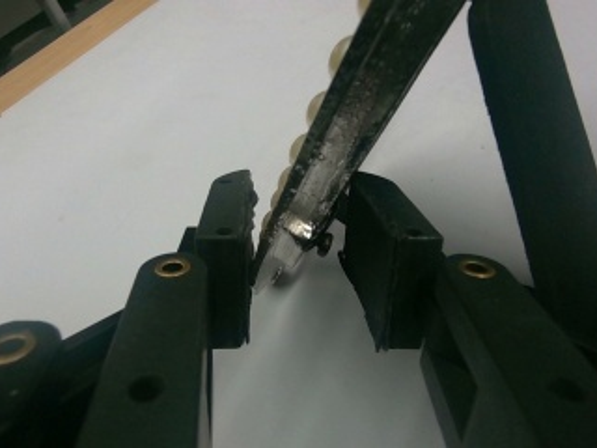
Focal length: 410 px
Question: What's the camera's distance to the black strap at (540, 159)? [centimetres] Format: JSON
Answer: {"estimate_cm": 9.3}

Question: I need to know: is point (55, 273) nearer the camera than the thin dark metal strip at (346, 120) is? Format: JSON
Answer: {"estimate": false}

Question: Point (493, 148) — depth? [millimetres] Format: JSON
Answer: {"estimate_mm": 206}

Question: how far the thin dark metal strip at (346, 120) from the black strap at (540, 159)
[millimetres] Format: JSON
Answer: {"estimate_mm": 46}

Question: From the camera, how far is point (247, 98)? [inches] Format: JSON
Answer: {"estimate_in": 10.1}

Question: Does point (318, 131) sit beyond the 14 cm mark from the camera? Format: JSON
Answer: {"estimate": false}

